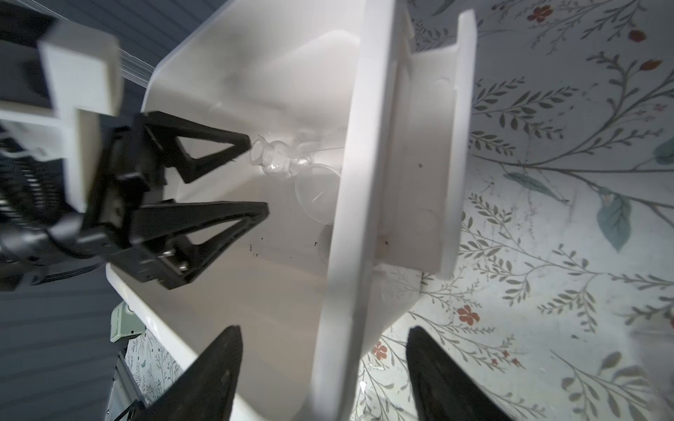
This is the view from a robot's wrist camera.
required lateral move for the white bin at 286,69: Left.
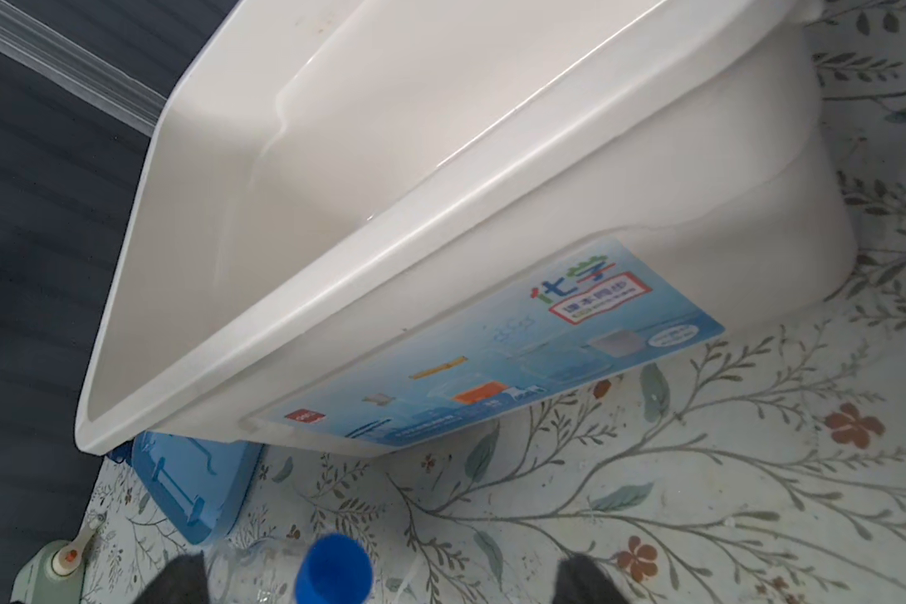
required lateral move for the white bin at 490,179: Right.
